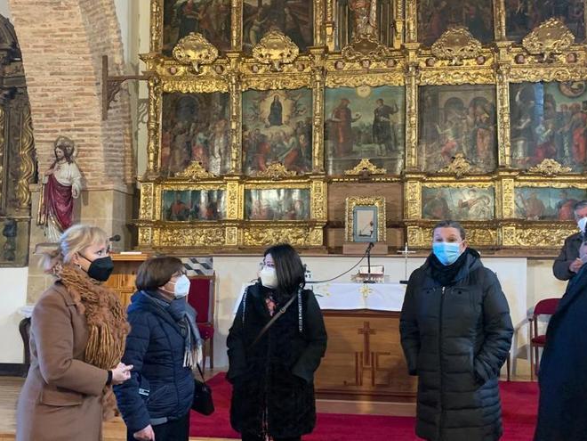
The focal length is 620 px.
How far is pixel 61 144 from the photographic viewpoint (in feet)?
28.4

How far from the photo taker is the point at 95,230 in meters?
2.65

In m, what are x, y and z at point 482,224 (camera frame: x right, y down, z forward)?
(2.57, 0.05, 8.36)

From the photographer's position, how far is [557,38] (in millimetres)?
8359

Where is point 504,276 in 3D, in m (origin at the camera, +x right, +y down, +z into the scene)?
(2.68, 0.71, 7.81)

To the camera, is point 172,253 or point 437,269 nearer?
point 437,269

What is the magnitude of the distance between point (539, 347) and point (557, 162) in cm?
255

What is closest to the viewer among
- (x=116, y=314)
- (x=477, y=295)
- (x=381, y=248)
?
(x=116, y=314)

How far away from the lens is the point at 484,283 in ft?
10.5

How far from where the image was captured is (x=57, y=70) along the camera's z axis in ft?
28.4

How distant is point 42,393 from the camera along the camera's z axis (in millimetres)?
2452

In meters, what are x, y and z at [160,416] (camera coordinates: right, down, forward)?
(-0.63, 0.93, 2.96)

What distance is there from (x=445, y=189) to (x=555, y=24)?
8.82 feet

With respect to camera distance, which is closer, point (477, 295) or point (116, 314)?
point (116, 314)

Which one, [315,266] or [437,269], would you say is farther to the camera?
[315,266]

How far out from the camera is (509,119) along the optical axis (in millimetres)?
8388

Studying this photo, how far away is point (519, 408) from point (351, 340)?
1.68 metres

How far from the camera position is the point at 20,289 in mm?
8940

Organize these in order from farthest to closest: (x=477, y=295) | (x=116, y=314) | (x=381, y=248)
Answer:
1. (x=381, y=248)
2. (x=477, y=295)
3. (x=116, y=314)

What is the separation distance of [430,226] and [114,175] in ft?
15.0

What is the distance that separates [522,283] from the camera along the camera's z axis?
7.77m

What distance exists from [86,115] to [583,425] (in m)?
7.92

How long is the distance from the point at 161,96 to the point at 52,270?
699 cm
